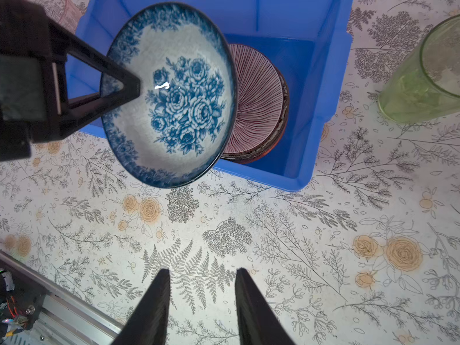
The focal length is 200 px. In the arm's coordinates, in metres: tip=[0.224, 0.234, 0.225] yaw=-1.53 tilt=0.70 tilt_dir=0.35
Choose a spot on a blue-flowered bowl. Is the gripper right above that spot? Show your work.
Blue-flowered bowl: at (174, 96)
Spot straight below the gripper: (236, 233)
Gap right in the image ≈ -0.039 m
Gap up in the image ≈ 0.130 m
Image right, in the arm's axes = (cos(yaw), sin(yaw)) = (cos(-1.53), sin(-1.53)) = (0.041, -0.999)
Image up, in the arm's axes = (-sin(yaw), cos(yaw)) = (0.999, 0.041)
Move = gap right · image right + gap up · image up = -0.039 · (0.041, -0.999) + 0.130 · (0.999, 0.041) = (0.128, 0.044) m
Target = tip + move = (0.224, 0.234) + (0.128, 0.044) = (0.352, 0.278) m
Distance to move = √(0.128² + 0.044²) = 0.135 m
Lined up (within 0.02 m)? 0.135 ≥ 0.02, so no
